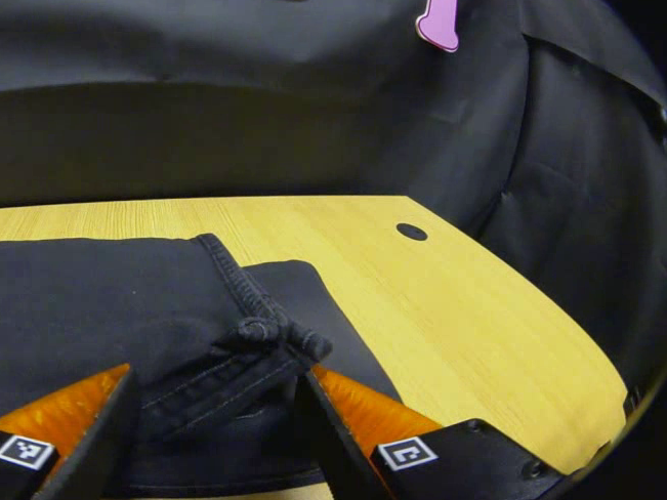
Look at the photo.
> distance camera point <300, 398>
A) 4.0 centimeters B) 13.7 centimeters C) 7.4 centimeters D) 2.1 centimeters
B)
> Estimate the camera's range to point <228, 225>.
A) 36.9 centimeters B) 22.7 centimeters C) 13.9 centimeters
A)
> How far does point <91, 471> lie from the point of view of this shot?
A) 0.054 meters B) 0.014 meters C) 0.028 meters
A)
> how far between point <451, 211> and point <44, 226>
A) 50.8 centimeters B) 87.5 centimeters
B)
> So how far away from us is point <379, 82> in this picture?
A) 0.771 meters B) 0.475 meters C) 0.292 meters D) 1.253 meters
B)
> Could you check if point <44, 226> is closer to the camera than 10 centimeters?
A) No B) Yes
A)
